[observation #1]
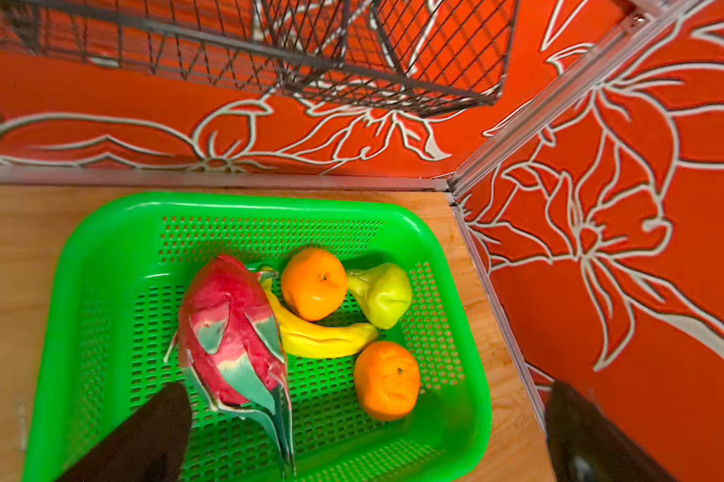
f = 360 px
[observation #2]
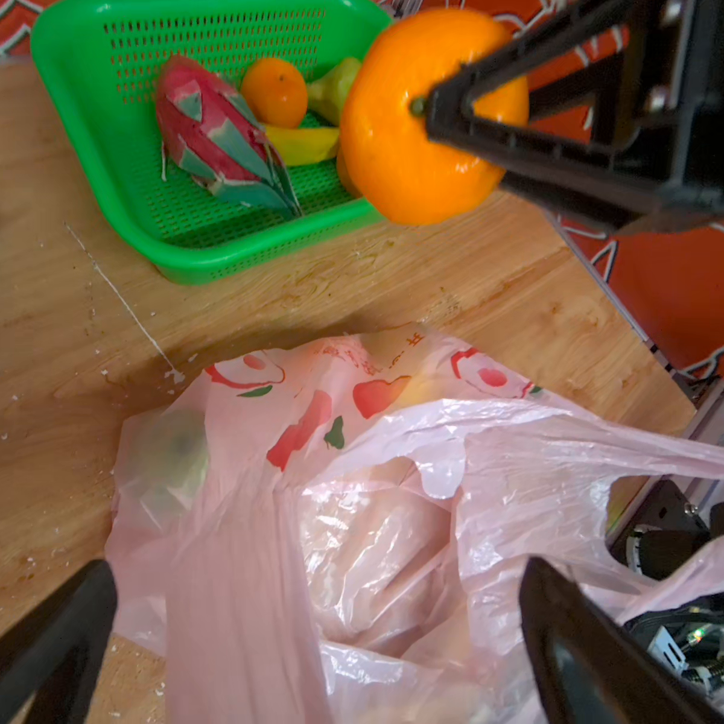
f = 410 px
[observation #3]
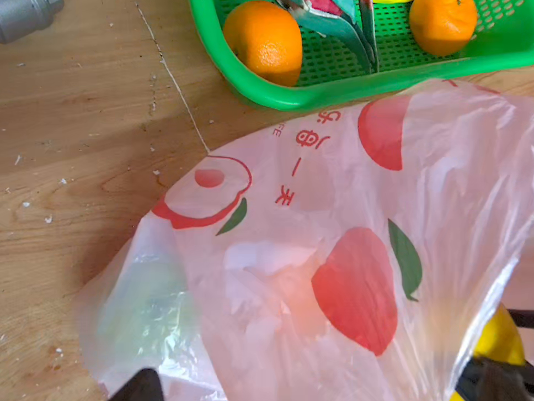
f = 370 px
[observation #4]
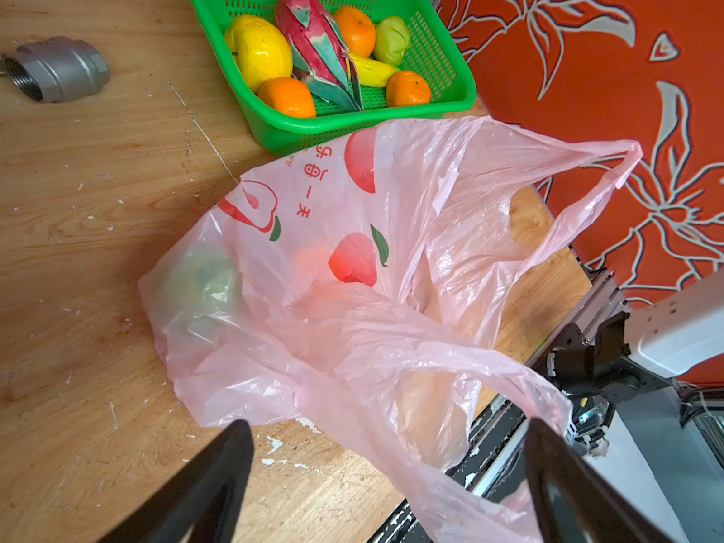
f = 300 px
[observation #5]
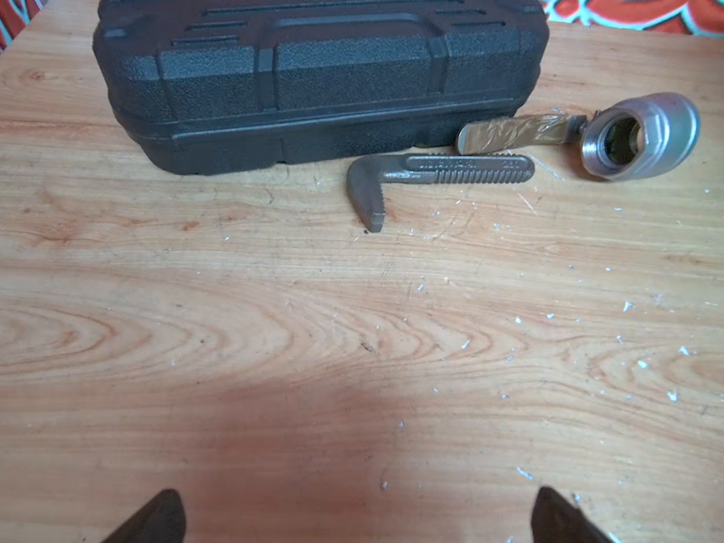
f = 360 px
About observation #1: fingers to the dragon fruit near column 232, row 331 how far 23.8 cm
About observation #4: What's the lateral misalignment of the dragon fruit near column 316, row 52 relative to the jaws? 8.7 cm left
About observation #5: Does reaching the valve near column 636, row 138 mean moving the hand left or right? Right
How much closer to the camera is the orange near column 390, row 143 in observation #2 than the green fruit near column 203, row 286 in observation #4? 7.9 cm
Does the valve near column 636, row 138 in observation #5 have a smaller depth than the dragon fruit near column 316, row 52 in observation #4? Yes
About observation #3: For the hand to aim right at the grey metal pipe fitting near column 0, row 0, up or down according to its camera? Up
